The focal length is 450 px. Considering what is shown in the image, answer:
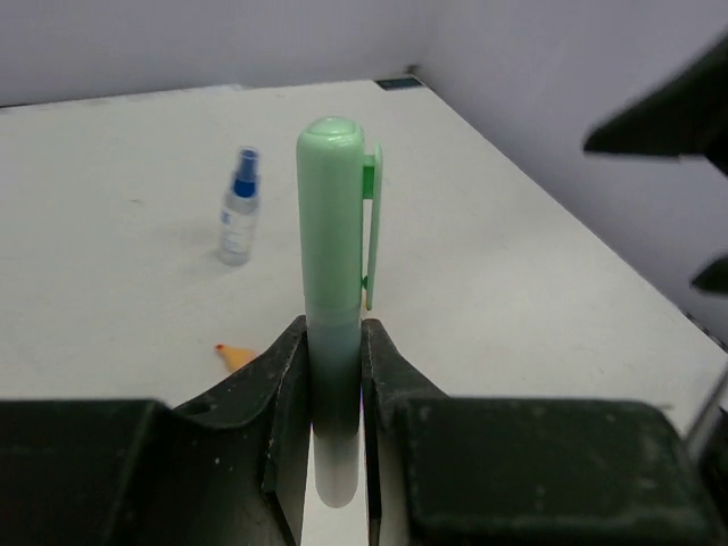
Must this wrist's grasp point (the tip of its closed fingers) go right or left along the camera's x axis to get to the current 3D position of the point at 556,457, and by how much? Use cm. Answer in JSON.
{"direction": "right", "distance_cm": 2.0}

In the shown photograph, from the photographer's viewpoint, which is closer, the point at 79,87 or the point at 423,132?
the point at 79,87

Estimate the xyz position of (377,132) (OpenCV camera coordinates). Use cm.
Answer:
(3.4, -22.4, 69.2)

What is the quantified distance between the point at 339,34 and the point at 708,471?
0.768 meters

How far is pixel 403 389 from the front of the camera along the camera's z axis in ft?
0.284

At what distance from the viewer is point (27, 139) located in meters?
0.471

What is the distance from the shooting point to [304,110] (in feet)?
2.184

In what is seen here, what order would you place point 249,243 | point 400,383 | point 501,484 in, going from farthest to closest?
point 249,243 > point 400,383 > point 501,484

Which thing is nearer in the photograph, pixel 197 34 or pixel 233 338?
pixel 233 338

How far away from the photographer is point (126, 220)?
0.447 m

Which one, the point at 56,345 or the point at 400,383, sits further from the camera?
the point at 56,345

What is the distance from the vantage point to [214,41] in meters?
0.608

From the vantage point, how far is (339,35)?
730mm

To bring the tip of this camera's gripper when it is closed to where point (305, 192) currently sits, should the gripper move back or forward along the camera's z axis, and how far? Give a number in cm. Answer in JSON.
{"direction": "back", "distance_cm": 5.4}

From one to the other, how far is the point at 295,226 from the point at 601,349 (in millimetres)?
401

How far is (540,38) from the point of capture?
2.377ft

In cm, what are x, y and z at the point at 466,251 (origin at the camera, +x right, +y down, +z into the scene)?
(14.5, -3.3, 58.1)

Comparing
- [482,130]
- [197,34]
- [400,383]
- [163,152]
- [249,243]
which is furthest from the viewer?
[482,130]

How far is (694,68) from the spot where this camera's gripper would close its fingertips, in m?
0.193

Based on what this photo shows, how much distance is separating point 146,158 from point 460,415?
1.816 ft

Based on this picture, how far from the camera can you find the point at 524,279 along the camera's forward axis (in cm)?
58.4

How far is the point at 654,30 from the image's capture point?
2.012ft

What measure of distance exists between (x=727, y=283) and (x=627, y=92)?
64.6cm

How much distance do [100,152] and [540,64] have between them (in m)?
0.677

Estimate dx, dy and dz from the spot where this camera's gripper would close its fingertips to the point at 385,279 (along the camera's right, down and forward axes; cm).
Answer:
(3.9, -1.4, 35.7)

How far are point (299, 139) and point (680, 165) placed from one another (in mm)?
744

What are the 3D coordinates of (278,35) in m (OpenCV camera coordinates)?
(-0.115, -0.360, 0.662)
